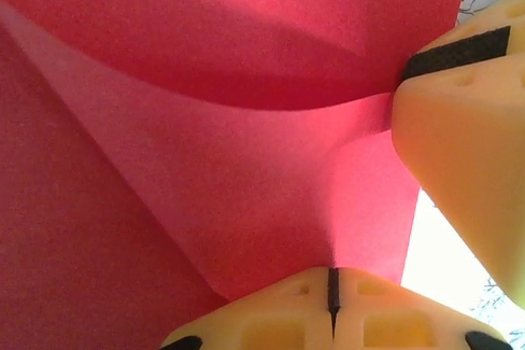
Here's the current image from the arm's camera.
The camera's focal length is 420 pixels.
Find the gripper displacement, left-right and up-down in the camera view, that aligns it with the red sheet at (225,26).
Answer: Left: 0.7 inches, up: 2.3 inches
